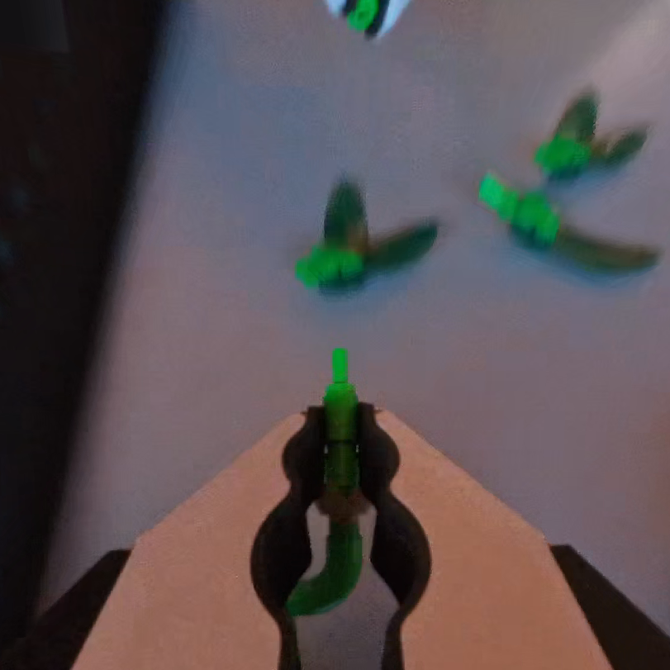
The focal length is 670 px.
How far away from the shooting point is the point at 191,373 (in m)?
0.22

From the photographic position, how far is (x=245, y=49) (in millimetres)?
319

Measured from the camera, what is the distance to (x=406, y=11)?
1.114 feet

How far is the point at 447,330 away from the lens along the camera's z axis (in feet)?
0.77

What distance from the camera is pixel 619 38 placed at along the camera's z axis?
33.5 centimetres

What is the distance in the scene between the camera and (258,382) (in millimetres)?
221
